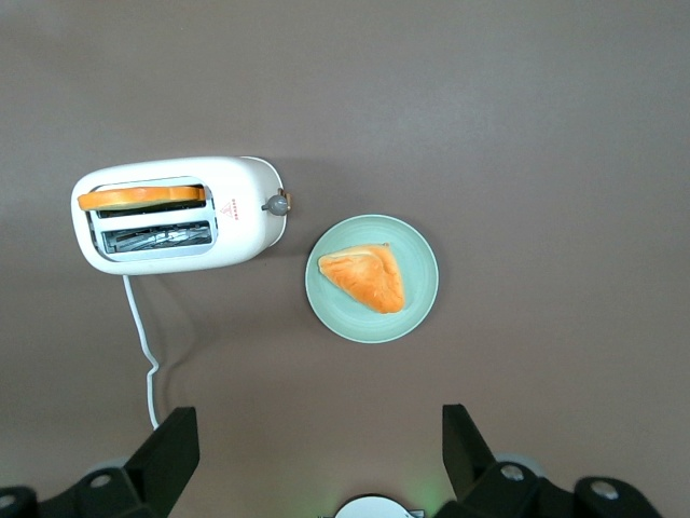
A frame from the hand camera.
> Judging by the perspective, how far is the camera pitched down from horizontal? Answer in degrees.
79°
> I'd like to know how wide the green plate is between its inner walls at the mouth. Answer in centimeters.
18.6 centimetres
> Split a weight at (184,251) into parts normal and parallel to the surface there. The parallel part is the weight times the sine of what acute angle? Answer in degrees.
27°
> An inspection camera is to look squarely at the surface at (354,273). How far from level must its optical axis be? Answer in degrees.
75°
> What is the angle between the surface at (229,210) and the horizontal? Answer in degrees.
2°
